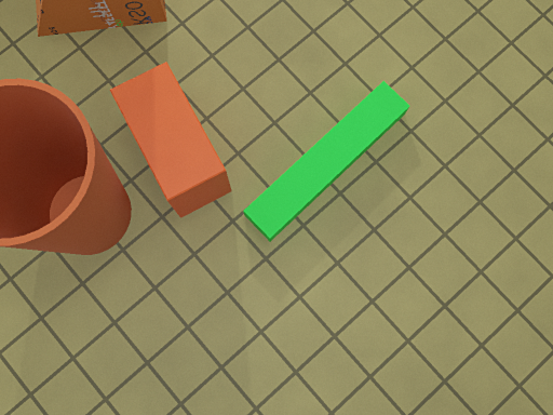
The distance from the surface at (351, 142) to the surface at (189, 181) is 10.2 cm.
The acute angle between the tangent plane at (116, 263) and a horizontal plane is 0 deg.
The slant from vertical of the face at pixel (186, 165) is 90 deg.
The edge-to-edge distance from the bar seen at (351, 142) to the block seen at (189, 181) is 1.6 cm.
